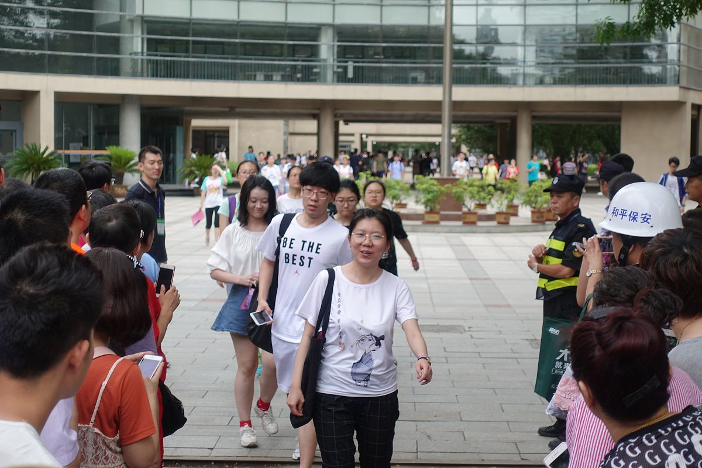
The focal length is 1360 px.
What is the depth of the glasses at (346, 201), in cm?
915.0
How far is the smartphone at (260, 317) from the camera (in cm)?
730.0
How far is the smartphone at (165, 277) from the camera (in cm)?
580.0
